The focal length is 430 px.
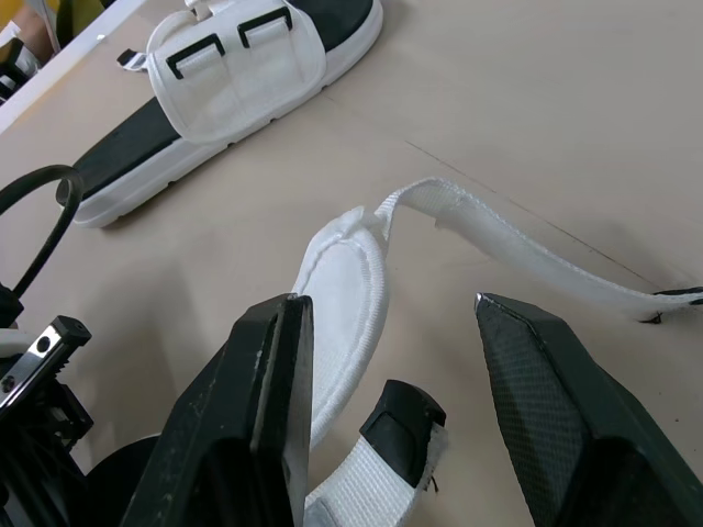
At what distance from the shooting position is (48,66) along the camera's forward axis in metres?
0.625

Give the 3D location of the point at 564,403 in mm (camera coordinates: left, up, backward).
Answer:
(-31, -20, -62)

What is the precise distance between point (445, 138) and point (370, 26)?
4.83 inches

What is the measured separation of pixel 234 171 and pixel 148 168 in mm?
64

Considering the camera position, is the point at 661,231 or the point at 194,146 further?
the point at 194,146

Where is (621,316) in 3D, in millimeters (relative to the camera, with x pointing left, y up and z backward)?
(-96, -17, -149)

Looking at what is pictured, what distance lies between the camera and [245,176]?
0.289 m

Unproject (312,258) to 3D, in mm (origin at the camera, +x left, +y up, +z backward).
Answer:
(14, 3, -165)

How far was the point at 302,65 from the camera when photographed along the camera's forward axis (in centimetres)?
28.9

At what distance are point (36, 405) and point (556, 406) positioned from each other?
209mm

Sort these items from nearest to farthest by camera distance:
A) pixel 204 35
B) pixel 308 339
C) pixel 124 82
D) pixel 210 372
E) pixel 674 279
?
pixel 210 372 < pixel 308 339 < pixel 674 279 < pixel 204 35 < pixel 124 82

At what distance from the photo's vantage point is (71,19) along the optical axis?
78.7 cm

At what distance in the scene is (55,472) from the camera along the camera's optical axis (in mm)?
170

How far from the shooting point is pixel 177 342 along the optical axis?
0.237m

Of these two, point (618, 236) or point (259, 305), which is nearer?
point (259, 305)

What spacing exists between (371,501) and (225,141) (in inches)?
10.51

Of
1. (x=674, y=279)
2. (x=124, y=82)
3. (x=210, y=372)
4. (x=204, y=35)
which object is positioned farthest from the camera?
(x=124, y=82)

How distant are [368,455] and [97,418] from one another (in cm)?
18.8

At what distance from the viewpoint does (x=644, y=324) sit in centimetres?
14.6

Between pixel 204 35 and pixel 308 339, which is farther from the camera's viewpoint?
pixel 204 35

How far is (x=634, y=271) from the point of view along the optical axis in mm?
157

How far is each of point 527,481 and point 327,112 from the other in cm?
26.4

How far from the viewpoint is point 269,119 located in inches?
12.14
